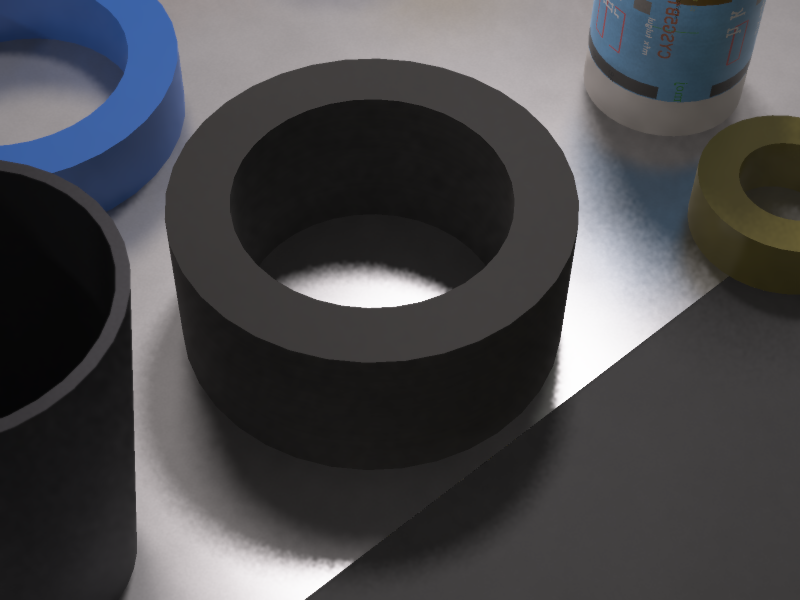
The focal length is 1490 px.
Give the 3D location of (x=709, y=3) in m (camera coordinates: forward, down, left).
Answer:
(0.441, -0.088, -0.091)

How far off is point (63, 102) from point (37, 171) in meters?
0.173

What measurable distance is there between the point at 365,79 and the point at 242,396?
100 millimetres

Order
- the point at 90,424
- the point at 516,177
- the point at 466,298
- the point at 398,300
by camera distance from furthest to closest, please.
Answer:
1. the point at 398,300
2. the point at 516,177
3. the point at 466,298
4. the point at 90,424

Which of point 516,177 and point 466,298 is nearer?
point 466,298

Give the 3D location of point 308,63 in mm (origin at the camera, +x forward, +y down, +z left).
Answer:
(503, -80, 31)

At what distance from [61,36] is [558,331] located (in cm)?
21.0

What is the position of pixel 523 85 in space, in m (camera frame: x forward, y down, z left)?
(0.498, -0.071, -0.041)

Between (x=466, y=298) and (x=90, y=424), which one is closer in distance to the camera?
(x=90, y=424)

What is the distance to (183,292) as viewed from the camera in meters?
0.391

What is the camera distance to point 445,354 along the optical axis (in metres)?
0.366

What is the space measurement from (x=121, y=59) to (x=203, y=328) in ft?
0.472

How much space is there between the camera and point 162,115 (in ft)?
1.507

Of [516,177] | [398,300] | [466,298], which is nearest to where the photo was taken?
[466,298]

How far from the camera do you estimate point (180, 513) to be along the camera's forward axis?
0.392 m

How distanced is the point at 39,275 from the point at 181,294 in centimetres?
5.7

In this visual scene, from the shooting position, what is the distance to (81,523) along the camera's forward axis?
32.8cm

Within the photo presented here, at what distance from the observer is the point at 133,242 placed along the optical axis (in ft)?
1.480

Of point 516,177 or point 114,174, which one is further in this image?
point 114,174

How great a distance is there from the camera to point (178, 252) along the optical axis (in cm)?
38.5

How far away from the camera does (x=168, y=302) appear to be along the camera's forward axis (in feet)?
1.432

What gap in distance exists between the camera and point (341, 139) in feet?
1.421

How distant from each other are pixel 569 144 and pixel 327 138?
9.0 centimetres
